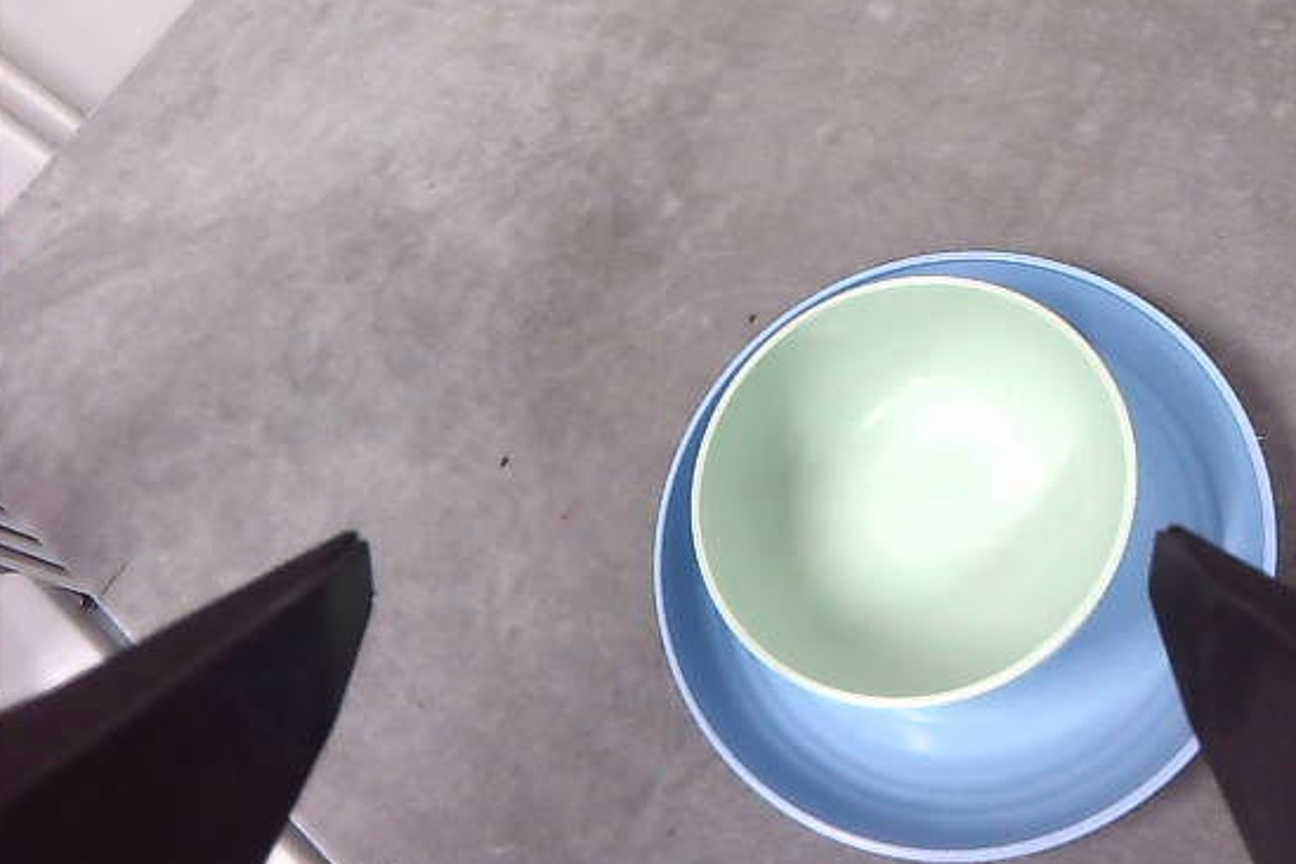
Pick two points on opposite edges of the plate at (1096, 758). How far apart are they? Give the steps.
True size: about 19.7 cm
Edges: (832, 836), (1081, 272)
Size in the image = sqrt((1081 - 832)^2 + (836 - 272)^2) = 617 px
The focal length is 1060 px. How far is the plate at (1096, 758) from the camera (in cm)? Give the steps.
Distance = focal length * true size / size in the image = 1060 * 19.7 / 617 = 33.8 cm
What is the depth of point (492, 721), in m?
0.39
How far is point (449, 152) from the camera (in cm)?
56.6
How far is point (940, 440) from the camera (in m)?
0.38
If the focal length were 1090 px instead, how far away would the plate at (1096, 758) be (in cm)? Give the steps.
Distance = focal length * true size / size in the image = 1090 * 19.7 / 617 = 34.8 cm
